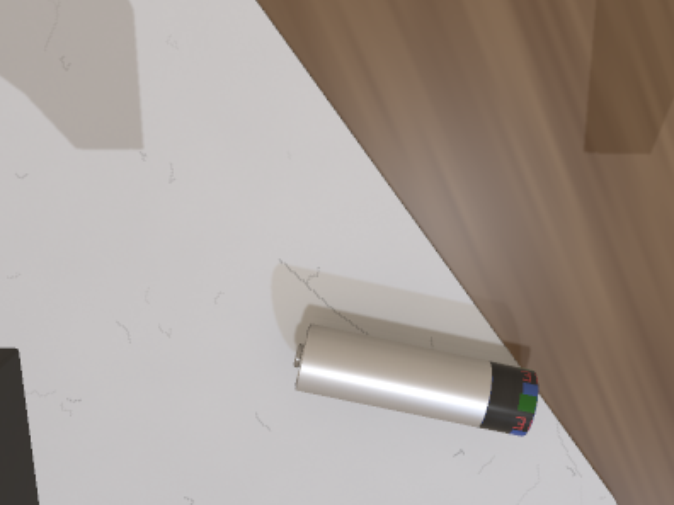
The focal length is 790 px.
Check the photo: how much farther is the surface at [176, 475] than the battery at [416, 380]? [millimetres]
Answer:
27 millimetres.
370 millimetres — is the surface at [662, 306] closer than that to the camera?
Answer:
Yep.
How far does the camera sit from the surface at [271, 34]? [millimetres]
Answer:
157 millimetres.
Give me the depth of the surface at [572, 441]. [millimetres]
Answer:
181 millimetres.
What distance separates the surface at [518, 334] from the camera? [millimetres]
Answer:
175 millimetres.
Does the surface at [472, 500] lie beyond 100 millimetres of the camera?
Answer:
Yep.
